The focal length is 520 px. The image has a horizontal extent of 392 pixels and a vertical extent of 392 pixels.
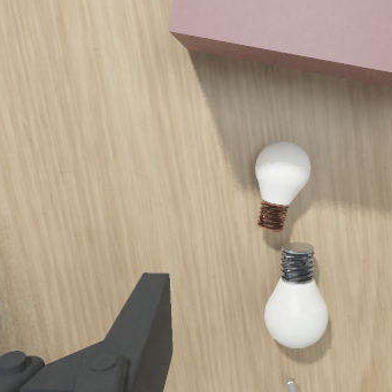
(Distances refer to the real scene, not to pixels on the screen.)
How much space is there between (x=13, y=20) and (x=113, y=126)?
67mm

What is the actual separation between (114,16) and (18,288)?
0.149 meters

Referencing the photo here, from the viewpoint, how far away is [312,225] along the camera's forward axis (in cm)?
27.0

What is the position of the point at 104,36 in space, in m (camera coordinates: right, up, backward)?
(-0.044, 0.077, -0.256)

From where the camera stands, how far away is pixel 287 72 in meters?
0.255

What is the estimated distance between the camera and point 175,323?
11.24 inches

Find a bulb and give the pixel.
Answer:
(297, 300)

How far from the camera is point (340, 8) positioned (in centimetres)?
16.6

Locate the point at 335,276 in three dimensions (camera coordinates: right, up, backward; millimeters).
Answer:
(75, -43, -275)

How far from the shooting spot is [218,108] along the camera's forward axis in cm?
26.0

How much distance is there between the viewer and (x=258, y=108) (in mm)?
259

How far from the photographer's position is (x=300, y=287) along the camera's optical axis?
251 mm

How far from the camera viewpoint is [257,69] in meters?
0.255
